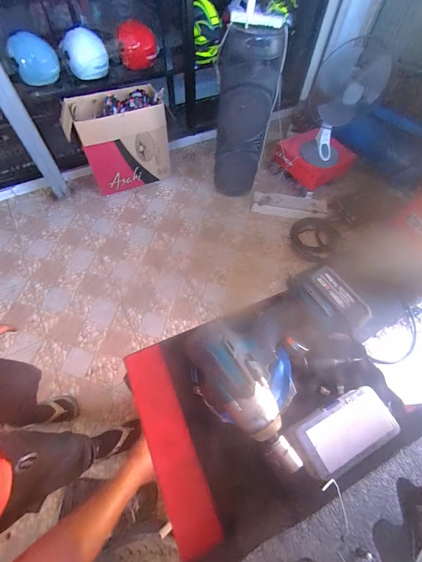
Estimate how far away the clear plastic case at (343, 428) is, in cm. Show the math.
Opposite edges: (302, 461), (385, 404)
True span parallel to the image plane: about 13.9 cm
Span in pixels = sqrt((385 - 302)^2 + (461 - 404)^2) = 101 px
Focal length: about 250 px
Distance from the camera = focal length * true span / span in pixels = 250 * 13.9 / 101 = 34.4 cm
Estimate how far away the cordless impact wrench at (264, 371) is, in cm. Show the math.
Opposite edges: (341, 277), (225, 423)
True span parallel to the image plane: about 29.2 cm
Span in pixels = sqrt((341 - 225)^2 + (423 - 277)^2) = 186 px
Distance from the camera = focal length * true span / span in pixels = 250 * 29.2 / 186 = 39.2 cm
